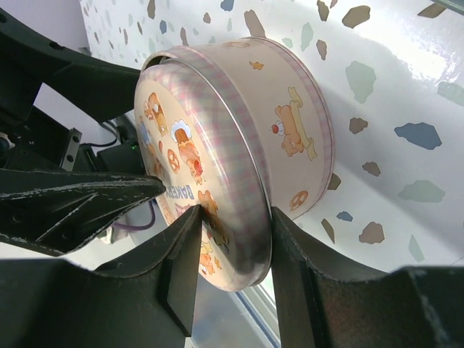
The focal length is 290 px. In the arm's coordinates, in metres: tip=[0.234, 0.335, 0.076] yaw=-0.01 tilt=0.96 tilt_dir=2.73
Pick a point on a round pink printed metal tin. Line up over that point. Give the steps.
Round pink printed metal tin: pixel (234, 130)
Going straight down, the gripper lands at: (235, 212)
Gap right in the picture ≈ 0.006 m
Gap up in the picture ≈ 0.048 m
Picture right, in the arm's axes = (cos(yaw), sin(yaw)) = (cos(-0.01), sin(-0.01)) = (1.000, -0.010)
Picture up, in the arm's axes = (-sin(yaw), cos(yaw)) = (0.010, 1.000)
Move = gap right × picture right + gap up × picture up = 0.006 × (1.000, -0.010) + 0.048 × (0.010, 1.000) = (0.006, 0.048) m
Target = tip + move = (0.234, 0.335) + (0.006, 0.048) = (0.240, 0.383) m
Length of the move = √(0.006² + 0.048²) = 0.048 m
Already lined up (within 0.02 m)? 0.048 ≥ 0.02, so no
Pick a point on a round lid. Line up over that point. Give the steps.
Round lid: pixel (192, 145)
Going straight down, the gripper lands at: (235, 212)
Gap right in the picture ≈ -0.008 m
Gap up in the picture ≈ 0.040 m
Picture right, in the arm's axes = (cos(yaw), sin(yaw)) = (cos(-0.01), sin(-0.01)) = (1.000, -0.010)
Picture up, in the arm's axes = (-sin(yaw), cos(yaw)) = (0.010, 1.000)
Move = gap right × picture right + gap up × picture up = -0.008 × (1.000, -0.010) + 0.040 × (0.010, 1.000) = (-0.008, 0.040) m
Target = tip + move = (0.234, 0.335) + (-0.008, 0.040) = (0.226, 0.375) m
Length of the move = √((-0.008)² + 0.040²) = 0.041 m
Already lined up (within 0.02 m)? 0.041 ≥ 0.02, so no
